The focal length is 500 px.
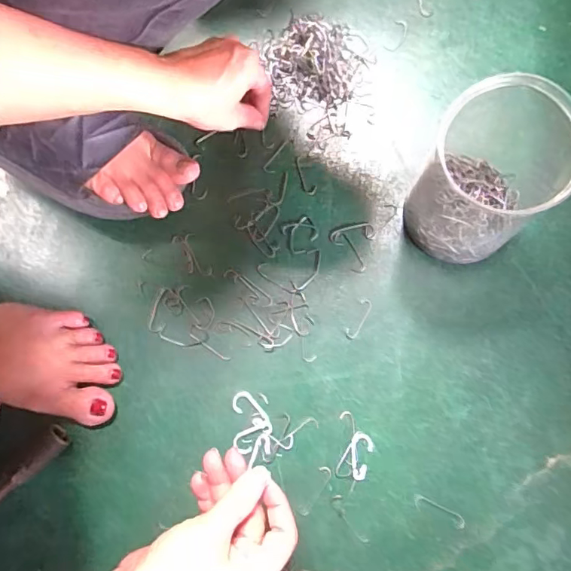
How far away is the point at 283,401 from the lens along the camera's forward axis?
431 millimetres

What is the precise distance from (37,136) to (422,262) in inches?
13.65

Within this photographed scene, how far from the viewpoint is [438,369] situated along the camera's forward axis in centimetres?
43.4

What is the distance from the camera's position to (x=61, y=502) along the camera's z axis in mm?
419

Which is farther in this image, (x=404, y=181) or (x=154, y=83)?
(x=404, y=181)

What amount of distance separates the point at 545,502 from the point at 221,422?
274 millimetres

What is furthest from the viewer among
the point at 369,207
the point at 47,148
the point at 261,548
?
the point at 369,207

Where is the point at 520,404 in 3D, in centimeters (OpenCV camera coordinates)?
(20.1, 10.1, 42.7)

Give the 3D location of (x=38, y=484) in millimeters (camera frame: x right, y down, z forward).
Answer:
(-210, 169, 425)

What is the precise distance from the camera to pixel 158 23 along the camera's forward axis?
0.356 metres

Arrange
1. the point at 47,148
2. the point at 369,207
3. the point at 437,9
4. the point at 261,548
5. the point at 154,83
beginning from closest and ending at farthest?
the point at 261,548 → the point at 154,83 → the point at 47,148 → the point at 369,207 → the point at 437,9

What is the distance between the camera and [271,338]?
44.6 cm

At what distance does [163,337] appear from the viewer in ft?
1.470

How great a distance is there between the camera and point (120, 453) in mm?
427

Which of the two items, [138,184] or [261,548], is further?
[138,184]

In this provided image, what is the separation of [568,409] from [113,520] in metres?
0.391

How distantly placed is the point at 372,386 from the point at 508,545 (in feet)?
0.533

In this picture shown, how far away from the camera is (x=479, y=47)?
516mm

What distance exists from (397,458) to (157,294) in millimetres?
255

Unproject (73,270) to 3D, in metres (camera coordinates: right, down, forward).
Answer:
(-0.199, -0.014, 0.470)

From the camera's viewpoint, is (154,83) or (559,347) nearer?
(154,83)

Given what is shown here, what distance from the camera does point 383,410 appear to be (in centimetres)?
42.7

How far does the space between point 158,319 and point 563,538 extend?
38.3 cm
